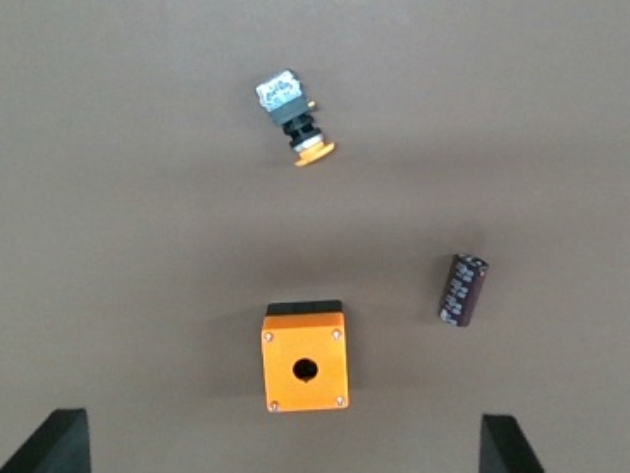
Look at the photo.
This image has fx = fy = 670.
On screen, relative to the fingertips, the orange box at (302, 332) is higher.
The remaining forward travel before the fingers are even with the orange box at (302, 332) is 0.399 meters.
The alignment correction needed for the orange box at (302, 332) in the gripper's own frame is 0.014 meters left and 0.111 meters down.
